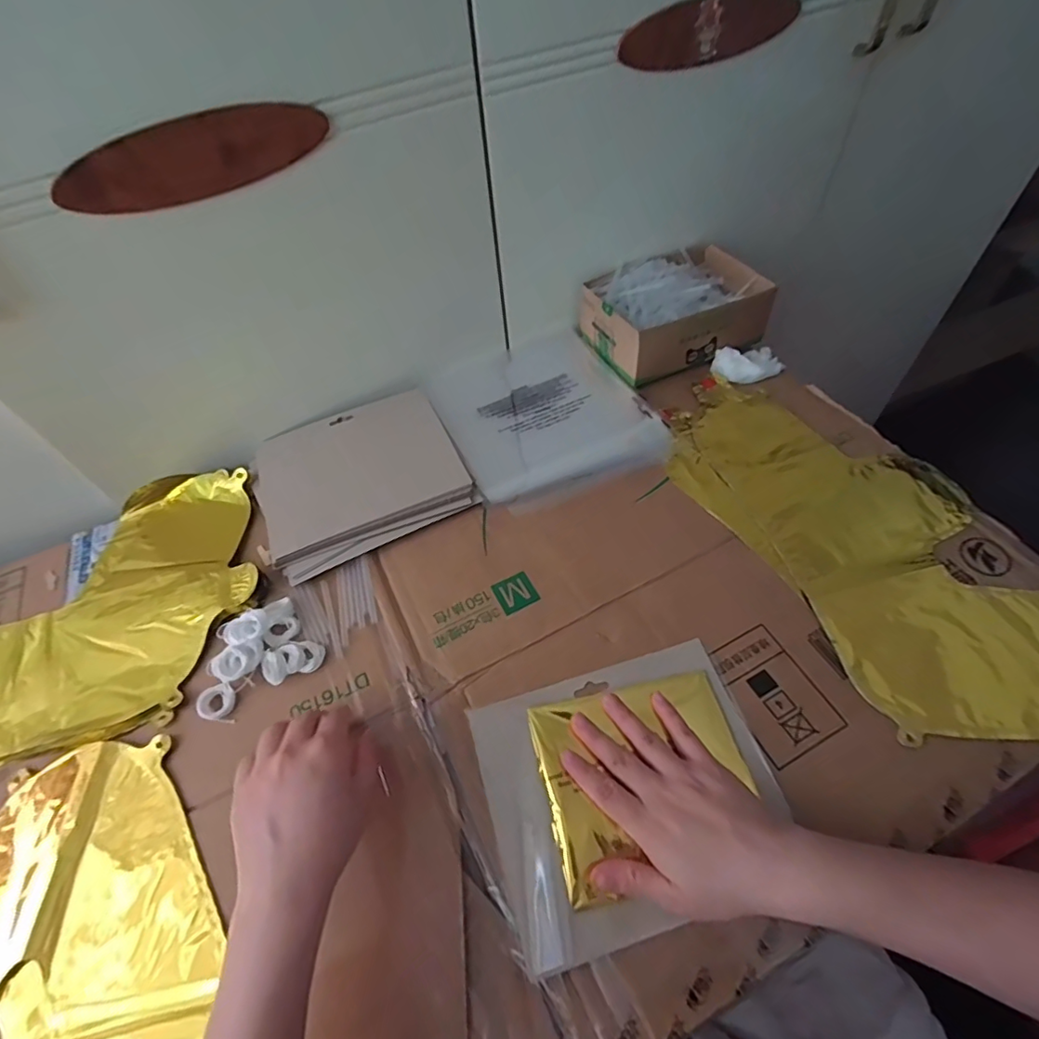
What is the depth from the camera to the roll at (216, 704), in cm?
42.0
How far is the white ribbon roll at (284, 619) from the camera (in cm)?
45.7
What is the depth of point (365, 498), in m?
0.530
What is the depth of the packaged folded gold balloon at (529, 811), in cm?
37.5
